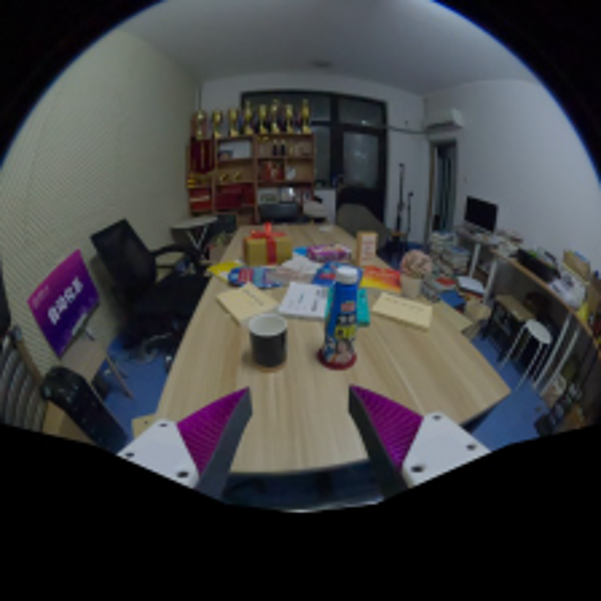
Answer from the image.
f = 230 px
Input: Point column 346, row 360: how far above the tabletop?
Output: 2.1 centimetres
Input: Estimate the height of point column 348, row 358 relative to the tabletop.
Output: 2.5 centimetres
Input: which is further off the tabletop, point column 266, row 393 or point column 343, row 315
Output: Point column 343, row 315
